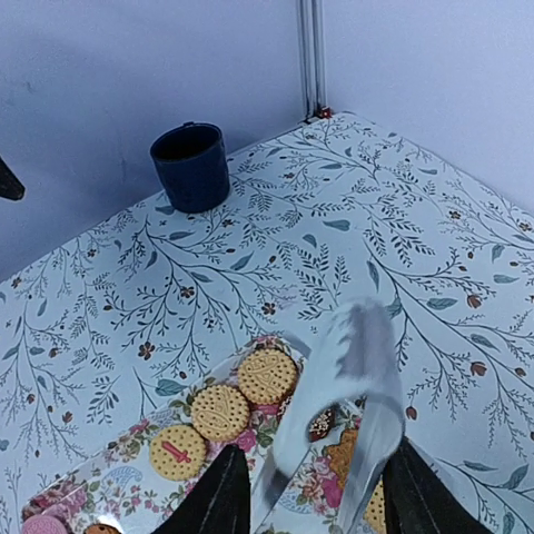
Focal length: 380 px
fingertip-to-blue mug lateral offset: 5 inches left
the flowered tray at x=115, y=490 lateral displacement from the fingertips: 6 inches left
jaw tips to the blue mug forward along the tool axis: 14 inches
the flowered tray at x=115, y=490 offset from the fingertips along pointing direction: 3 inches
